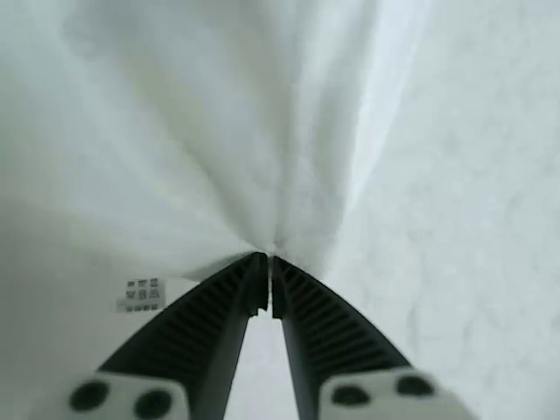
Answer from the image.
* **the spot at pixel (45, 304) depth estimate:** 13.6 centimeters
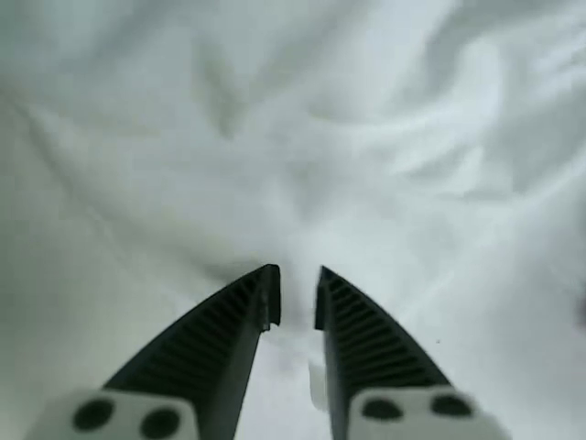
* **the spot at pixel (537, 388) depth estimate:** 17.0 centimeters
